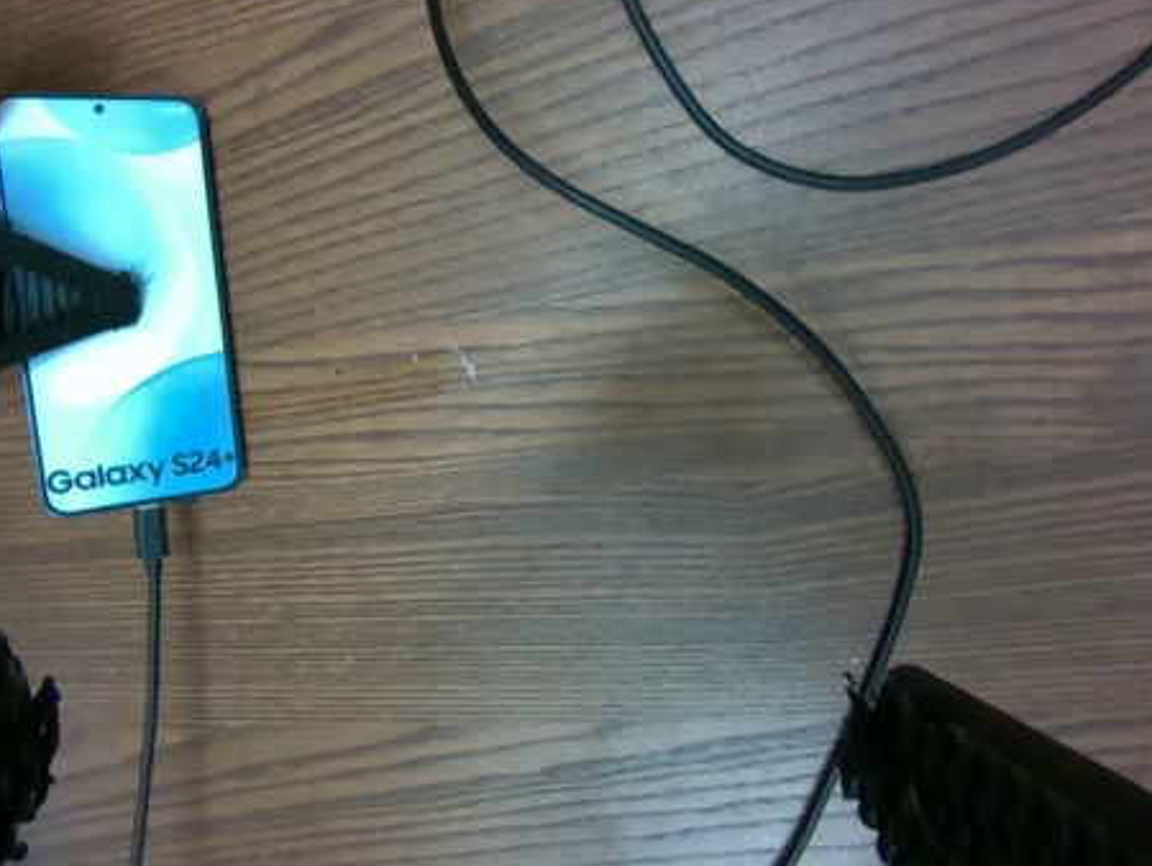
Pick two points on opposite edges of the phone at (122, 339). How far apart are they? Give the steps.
Physical span: about 16.1 cm
Endpoints: (93, 96), (142, 503)
Apparent span = sqrt((142 - 93)^2 + (503 - 96)^2) = 410 px
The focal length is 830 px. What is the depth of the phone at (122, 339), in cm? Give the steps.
Depth = focal length * physical span / apparent span = 830 * 16.1 / 410 = 32.6 cm
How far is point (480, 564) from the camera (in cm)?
32.8
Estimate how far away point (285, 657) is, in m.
0.357
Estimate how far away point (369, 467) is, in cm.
33.4
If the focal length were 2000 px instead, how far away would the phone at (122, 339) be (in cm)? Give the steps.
Depth = focal length * physical span / apparent span = 2000 * 16.1 / 410 = 78.5 cm
